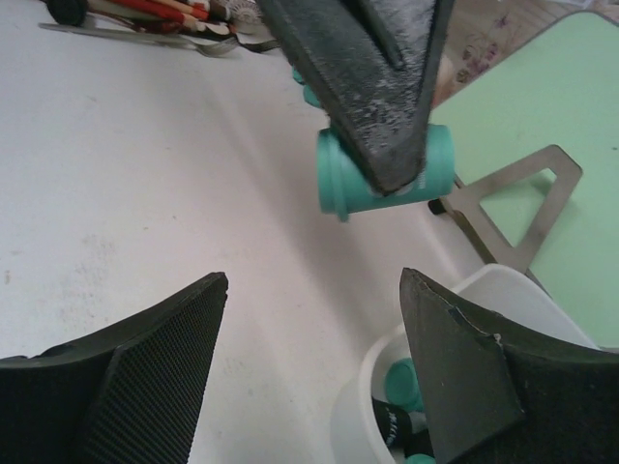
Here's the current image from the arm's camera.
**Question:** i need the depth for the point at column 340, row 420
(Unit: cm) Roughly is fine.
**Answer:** The point at column 340, row 420 sits about 22 cm away.

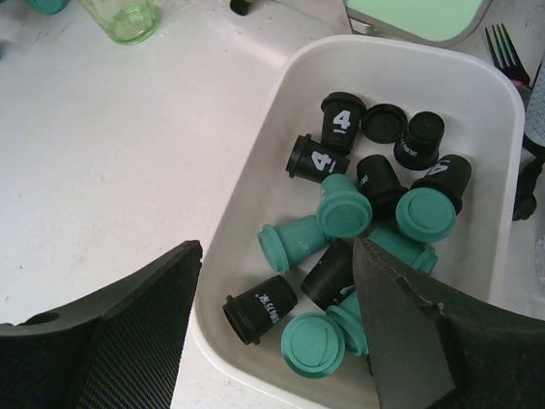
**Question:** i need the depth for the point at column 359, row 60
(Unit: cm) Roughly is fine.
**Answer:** The point at column 359, row 60 sits about 28 cm away.

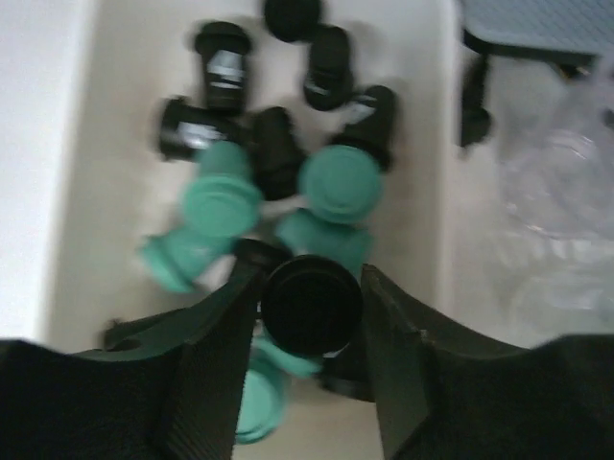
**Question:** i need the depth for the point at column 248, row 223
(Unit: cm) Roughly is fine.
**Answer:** The point at column 248, row 223 sits about 17 cm away.

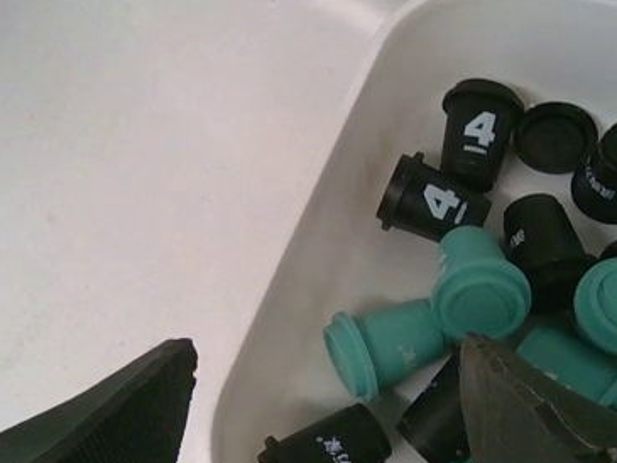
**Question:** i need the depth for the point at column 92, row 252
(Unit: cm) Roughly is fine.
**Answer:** The point at column 92, row 252 sits about 32 cm away.

